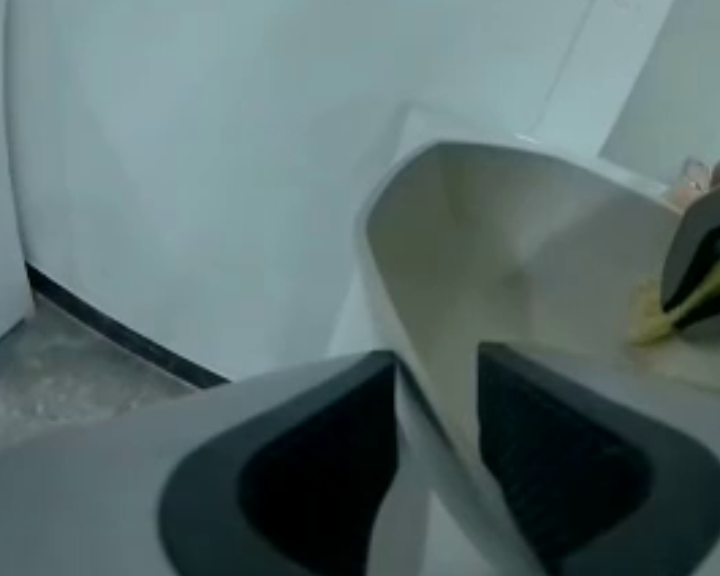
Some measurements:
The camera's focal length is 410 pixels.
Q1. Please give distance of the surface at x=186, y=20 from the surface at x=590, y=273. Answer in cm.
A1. 57.4 cm

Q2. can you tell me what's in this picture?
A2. a gripper's two dark-padded jaws are at the rim of a white basin, with another gripper holding something yellowish inside the basin on the right, next to a pale wall and a grey floor.

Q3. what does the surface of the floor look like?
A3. mottled grey

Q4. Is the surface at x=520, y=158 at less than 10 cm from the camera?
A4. no

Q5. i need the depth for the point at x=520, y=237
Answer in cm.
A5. 27.0 cm

